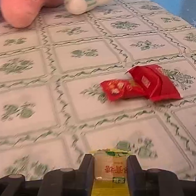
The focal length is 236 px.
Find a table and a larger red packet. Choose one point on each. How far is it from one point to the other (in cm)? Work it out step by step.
Table: pixel (42, 105), depth ≈ 25.1 cm
Larger red packet: pixel (157, 85), depth ≈ 25.5 cm
Gap across the image ≈ 12.8 cm
Depth gap = 25.5 − 25.1 = 0.4 cm
Straight-line distance = √(gap across the image² + depth gap²) = √(12.8² + 0.4²) = 12.8 cm
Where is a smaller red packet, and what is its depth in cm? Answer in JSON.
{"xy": [120, 89], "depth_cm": 25.5}
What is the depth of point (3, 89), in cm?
26.7
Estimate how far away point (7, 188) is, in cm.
8.0
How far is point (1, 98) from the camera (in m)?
0.256
